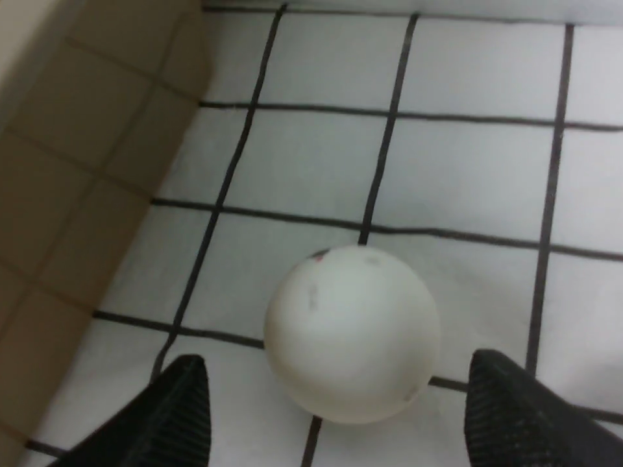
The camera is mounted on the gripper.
The point at (126, 384) is how far from the camera? Answer in centimeters. Format: JSON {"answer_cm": 15.9}
What is the depth value of the point at (411, 124)? Answer in centimeters. Format: JSON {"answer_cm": 17.6}
How far into the scene is the point at (249, 369), counting from the camera? Answer in centimeters. Format: JSON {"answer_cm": 15.4}
Would you say the point at (332, 86) lies more than 40 centimeters from where the camera is? Format: JSON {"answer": false}
How do the point at (125, 240) and the point at (561, 340) compare, which is closer to the camera? Format: JSON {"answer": "point at (561, 340)"}
Guess how far the point at (322, 240) is from the lens. Answer in centimeters. Format: JSON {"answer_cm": 16.6}
Please compute the straight-line distance between the point at (561, 340) and the point at (322, 240). Answer in centimeters. Format: JSON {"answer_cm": 6.6}
